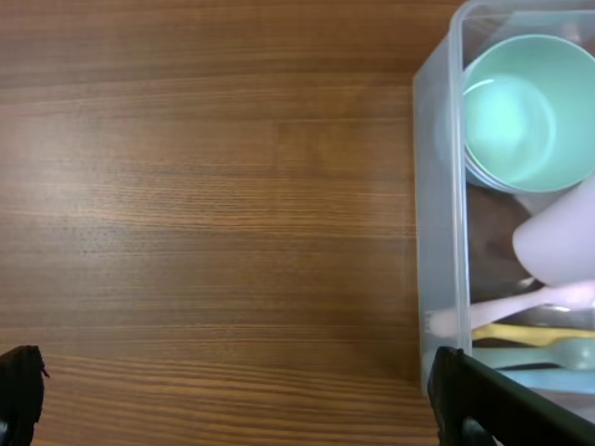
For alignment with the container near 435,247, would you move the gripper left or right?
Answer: Right
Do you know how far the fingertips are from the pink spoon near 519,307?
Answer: About 35.0 centimetres
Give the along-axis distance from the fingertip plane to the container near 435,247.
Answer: About 20.1 centimetres
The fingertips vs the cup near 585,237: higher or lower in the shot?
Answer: Lower
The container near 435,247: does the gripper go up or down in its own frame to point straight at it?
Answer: Down
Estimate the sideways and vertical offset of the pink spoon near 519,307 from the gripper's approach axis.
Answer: 24.2 centimetres right, then 14.5 centimetres down
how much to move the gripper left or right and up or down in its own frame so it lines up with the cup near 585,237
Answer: 23.5 centimetres right, then 5.6 centimetres down
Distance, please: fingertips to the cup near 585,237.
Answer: About 29.5 centimetres
